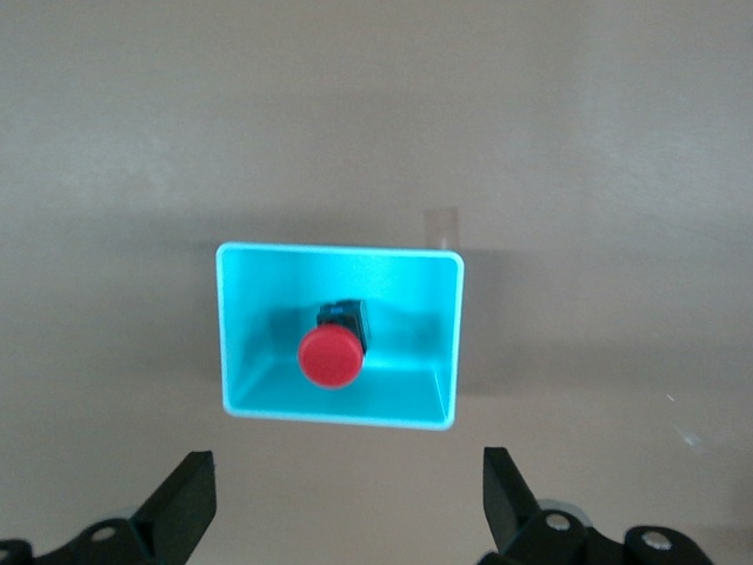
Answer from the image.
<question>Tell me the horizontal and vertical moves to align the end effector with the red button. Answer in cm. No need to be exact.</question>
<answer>left by 2 centimeters, up by 1 centimeter</answer>
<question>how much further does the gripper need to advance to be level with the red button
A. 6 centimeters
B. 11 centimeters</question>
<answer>B</answer>
